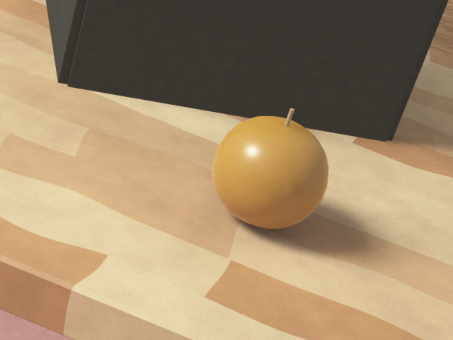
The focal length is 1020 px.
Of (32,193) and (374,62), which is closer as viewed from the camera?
(32,193)

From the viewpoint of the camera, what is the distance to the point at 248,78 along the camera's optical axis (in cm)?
70.1

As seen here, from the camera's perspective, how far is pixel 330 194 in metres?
0.647

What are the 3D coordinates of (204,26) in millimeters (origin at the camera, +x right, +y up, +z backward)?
(-14, 95, -675)

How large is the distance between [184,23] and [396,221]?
0.189m

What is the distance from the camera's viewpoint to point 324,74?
712mm

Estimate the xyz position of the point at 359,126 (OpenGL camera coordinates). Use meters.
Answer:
(0.097, 0.032, -0.739)

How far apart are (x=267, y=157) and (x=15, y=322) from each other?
146.7 centimetres

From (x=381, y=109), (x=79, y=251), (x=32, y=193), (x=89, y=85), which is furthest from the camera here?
(x=381, y=109)

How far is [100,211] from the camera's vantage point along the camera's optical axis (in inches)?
21.60

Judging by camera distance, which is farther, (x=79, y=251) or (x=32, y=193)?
(x=32, y=193)

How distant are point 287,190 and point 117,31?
18.6 centimetres

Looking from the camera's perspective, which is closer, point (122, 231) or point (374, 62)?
point (122, 231)

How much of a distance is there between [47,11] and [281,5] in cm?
20.6

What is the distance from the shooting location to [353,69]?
714 mm

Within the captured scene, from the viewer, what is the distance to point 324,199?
0.639 meters

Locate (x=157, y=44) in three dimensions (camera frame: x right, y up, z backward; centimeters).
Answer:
(-4.6, 8.3, -67.5)

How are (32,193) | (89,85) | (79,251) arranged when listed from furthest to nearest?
(89,85) > (32,193) > (79,251)

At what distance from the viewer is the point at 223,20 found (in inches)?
26.59

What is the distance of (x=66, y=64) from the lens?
67.2 centimetres

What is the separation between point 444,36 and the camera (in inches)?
115.34

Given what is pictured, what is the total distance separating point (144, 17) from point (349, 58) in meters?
0.149

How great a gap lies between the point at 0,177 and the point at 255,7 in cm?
22.0
